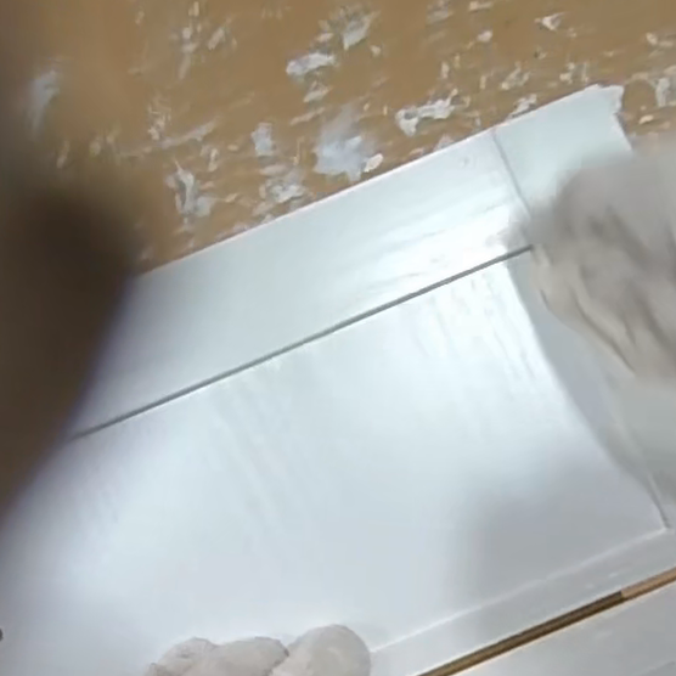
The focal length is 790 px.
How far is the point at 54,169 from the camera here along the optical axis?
0.34 meters

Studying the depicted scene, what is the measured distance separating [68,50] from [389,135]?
14.5 cm

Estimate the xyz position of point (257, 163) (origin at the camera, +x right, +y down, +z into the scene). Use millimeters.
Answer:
(-36, -74, 349)

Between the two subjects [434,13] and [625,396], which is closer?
[625,396]

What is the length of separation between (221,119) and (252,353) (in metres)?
0.14

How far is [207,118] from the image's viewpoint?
1.152 feet

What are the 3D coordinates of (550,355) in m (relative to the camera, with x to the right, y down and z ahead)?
(0.068, 0.007, 0.271)

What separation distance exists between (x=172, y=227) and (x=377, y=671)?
0.20 m

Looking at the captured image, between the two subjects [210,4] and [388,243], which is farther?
[210,4]

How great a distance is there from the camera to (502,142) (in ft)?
0.90

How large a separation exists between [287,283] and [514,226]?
0.247 ft

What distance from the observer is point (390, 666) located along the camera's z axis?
0.795 feet

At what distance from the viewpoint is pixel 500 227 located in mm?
272

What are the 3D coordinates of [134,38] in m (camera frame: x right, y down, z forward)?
(-0.090, -0.130, 0.354)

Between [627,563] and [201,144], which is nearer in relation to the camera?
[627,563]

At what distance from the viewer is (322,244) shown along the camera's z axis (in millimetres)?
269

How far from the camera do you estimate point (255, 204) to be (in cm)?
34.5

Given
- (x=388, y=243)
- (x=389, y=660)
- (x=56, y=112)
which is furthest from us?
(x=56, y=112)

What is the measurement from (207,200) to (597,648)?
22.7 cm

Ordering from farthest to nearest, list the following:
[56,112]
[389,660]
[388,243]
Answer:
[56,112], [388,243], [389,660]

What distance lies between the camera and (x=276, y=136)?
1.154 ft

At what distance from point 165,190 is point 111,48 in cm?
6.9

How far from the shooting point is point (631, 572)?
0.26 metres
